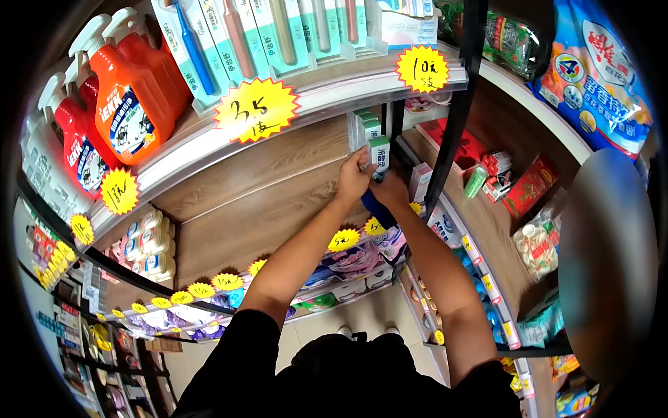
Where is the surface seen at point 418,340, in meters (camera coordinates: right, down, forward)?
(0.559, 0.953, 1.208)

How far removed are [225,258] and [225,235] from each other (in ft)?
0.278

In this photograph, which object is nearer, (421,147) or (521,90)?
(521,90)

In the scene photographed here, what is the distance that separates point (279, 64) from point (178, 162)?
19.7 centimetres

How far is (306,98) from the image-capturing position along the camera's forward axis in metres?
0.230

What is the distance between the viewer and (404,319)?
53.02 inches

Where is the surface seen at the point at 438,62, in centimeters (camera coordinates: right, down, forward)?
(15.0, -21.6, 24.3)

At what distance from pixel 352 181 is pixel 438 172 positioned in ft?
0.771

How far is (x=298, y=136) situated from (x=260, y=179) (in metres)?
0.201

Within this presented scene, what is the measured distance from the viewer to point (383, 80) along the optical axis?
24.1cm

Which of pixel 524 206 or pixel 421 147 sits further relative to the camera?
pixel 421 147

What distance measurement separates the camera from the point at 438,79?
0.256 meters

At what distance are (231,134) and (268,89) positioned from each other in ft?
0.225

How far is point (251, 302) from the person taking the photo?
0.298 meters

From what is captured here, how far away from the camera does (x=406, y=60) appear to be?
23.1 centimetres

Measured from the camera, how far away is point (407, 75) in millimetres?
244

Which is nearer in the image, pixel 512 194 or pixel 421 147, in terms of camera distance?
pixel 512 194

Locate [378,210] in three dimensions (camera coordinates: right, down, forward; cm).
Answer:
(9.6, 1.2, 52.2)

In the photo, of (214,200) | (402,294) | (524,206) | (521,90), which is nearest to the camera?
(521,90)

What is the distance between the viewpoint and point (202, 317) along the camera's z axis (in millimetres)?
734

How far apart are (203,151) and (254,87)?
99 mm

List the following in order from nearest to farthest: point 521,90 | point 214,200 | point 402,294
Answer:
point 521,90, point 214,200, point 402,294

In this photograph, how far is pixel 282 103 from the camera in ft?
0.731
